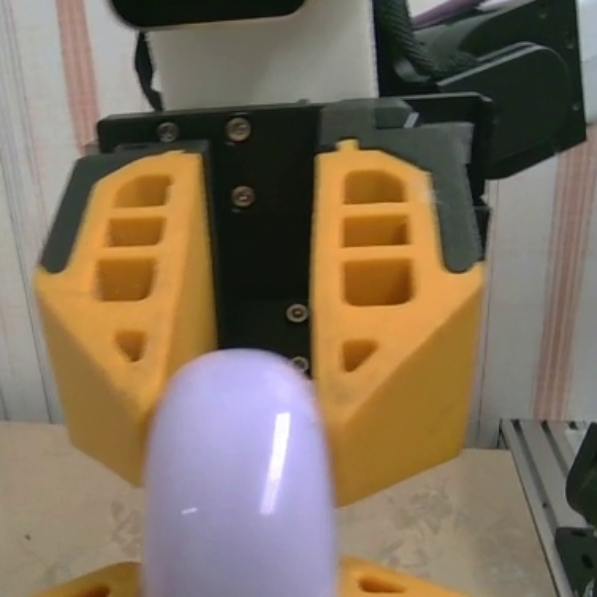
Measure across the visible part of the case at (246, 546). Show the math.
Real size ≈ 2.0 cm
Edge pixels: (143, 546), (336, 546)
Apparent size = 336 - 143 = 193 px
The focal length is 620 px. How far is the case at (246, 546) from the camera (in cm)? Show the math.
Depth = focal length · real size / apparent size = 620 · 2.0 / 193 = 6.4 cm
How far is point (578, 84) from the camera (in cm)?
22.8
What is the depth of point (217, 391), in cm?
7.0
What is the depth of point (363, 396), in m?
0.081
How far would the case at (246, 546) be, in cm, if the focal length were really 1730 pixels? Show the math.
Depth = focal length · real size / apparent size = 1730 · 2.0 / 193 = 17.9 cm
